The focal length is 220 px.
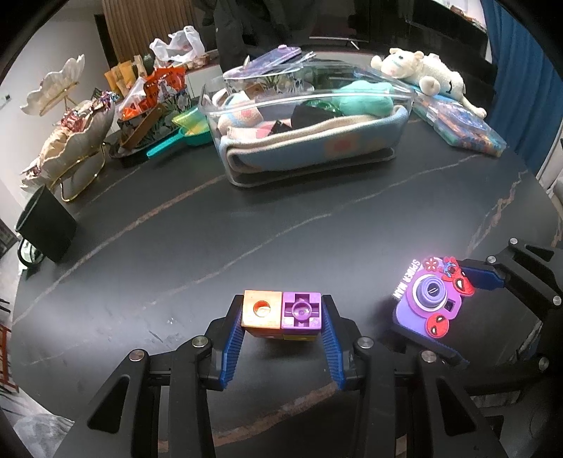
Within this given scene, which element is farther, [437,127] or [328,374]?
[437,127]

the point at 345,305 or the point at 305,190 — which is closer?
the point at 345,305

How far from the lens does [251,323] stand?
0.330 feet

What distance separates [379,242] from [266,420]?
0.17m

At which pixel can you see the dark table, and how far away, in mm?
(211, 247), 189 mm

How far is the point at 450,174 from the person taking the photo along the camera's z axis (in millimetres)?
221

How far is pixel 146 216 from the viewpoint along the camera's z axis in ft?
0.72

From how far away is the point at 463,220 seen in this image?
0.18m

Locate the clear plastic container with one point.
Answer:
(306, 120)

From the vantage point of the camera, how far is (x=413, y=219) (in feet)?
0.61

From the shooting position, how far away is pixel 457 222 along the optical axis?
7.12 inches

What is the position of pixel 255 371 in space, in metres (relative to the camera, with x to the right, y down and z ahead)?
(-0.018, 0.088, 0.132)

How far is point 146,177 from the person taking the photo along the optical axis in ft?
0.86

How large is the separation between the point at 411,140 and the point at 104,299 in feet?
1.50

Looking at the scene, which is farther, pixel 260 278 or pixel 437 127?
pixel 437 127

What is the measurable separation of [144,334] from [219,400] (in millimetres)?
85

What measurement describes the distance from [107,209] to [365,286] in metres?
0.34

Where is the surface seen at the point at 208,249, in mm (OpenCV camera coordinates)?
(-66, 4, 188)

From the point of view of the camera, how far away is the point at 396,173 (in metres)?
0.22
